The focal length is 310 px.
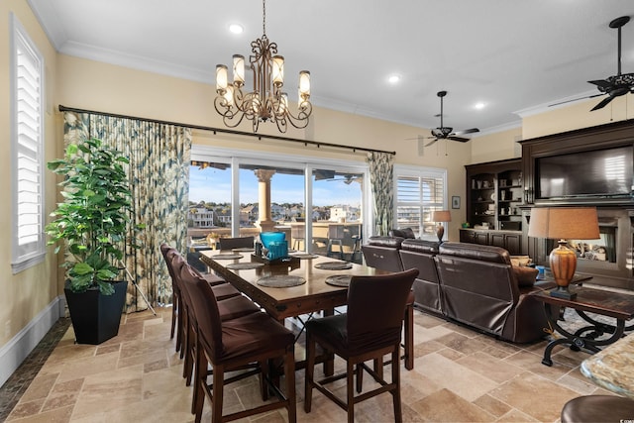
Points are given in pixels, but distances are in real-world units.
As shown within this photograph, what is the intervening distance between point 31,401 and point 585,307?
13.3 feet

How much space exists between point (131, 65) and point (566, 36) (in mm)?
5318

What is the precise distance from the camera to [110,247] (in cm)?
321

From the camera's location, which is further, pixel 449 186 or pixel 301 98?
pixel 449 186

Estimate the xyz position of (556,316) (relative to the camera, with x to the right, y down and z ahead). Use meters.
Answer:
(2.14, 0.94, 2.81)

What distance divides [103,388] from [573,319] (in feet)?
15.5

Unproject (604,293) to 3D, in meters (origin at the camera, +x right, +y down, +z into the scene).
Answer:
(2.52, 0.72, 2.75)

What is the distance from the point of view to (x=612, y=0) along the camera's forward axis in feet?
9.86

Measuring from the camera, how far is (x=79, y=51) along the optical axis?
12.4 ft

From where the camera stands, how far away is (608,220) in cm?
514

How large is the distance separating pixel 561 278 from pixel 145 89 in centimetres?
512

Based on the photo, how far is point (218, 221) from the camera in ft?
15.8

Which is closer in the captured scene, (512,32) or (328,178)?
(512,32)

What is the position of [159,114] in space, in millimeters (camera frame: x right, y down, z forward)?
(-2142, -1324, 4281)

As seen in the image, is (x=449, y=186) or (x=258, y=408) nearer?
(x=258, y=408)

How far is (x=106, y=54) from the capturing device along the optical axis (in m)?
3.90

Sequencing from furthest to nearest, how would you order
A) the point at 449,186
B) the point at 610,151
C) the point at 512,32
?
the point at 449,186
the point at 610,151
the point at 512,32

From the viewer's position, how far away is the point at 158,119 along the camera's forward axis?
14.0 feet

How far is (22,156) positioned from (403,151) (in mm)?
6162

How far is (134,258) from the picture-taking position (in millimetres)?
3967

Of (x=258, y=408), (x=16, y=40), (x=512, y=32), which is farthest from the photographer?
(x=512, y=32)

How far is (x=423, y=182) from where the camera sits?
7.30 metres

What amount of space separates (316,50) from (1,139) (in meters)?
3.19
